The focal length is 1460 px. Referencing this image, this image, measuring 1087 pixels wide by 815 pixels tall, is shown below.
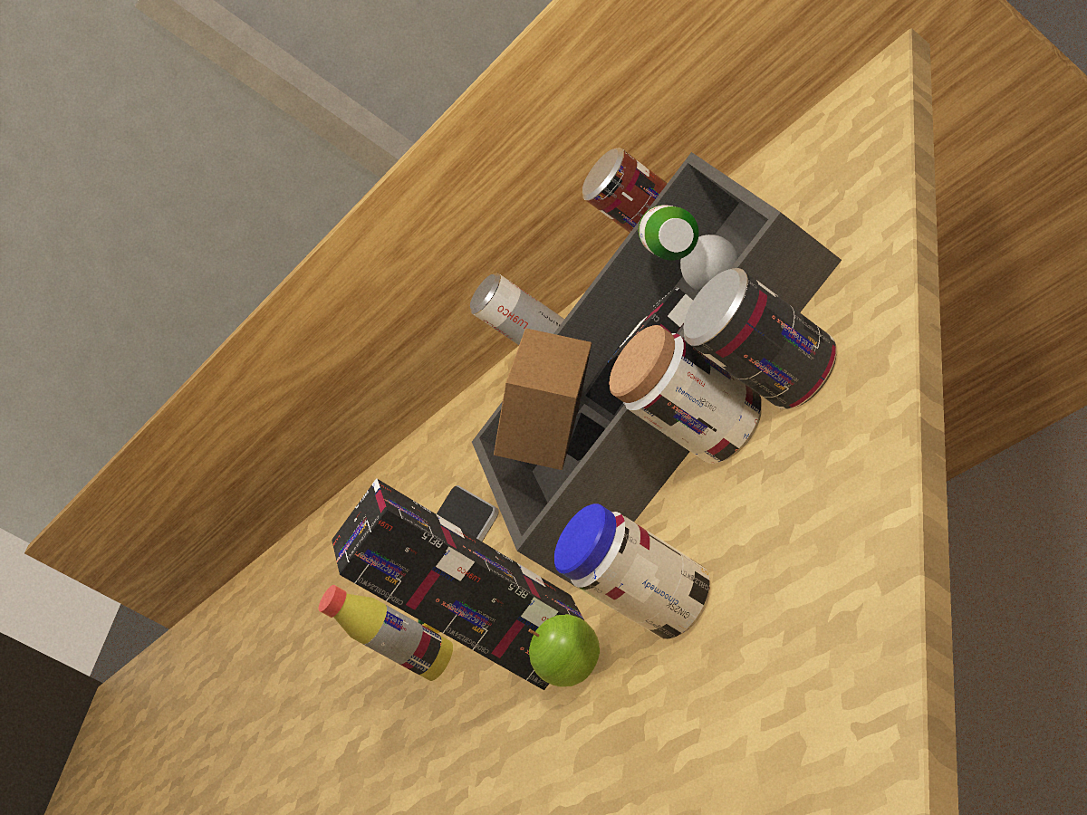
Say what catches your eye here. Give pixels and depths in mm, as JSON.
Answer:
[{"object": "box", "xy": [447, 578], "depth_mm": 1240}, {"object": "ball", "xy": [707, 260], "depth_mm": 1389}]

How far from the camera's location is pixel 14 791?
2444mm

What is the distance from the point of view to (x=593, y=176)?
60.75 inches

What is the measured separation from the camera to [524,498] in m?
1.447

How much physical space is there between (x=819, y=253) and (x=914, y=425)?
0.840ft

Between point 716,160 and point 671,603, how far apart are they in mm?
799

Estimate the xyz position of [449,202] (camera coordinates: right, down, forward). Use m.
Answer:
(-0.122, -0.268, 1.904)

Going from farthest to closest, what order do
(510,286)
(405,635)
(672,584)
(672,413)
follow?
(510,286) > (405,635) > (672,413) > (672,584)

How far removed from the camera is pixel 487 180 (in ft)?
6.128

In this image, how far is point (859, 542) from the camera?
1043mm

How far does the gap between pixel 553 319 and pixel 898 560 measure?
0.686 metres

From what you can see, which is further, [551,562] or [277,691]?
[277,691]

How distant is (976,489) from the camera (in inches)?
82.00

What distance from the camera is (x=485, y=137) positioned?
5.963 feet

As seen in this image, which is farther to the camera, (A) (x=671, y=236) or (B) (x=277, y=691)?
(B) (x=277, y=691)

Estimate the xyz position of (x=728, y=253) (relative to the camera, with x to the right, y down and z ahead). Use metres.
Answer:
(0.177, -0.148, 1.394)

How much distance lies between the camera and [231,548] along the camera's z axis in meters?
2.562
